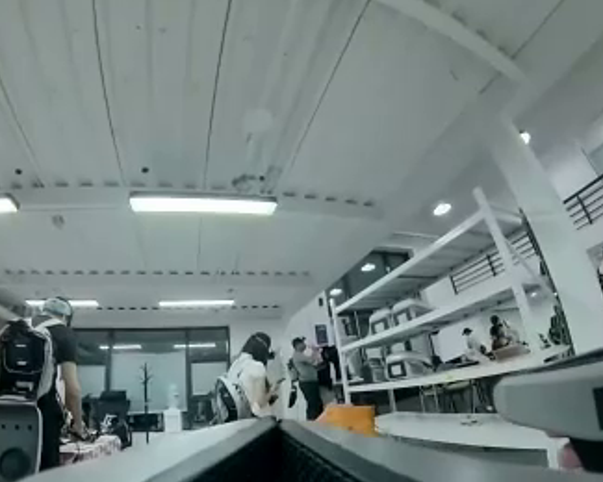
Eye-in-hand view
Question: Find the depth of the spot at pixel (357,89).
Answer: In this image, the depth of the spot at pixel (357,89) is roughly 1937mm.

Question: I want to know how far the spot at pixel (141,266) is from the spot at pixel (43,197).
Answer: The straight-line distance between the spot at pixel (141,266) and the spot at pixel (43,197) is 1836mm.

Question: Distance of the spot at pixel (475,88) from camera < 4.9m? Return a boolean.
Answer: true

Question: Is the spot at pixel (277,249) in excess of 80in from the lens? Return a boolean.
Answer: true

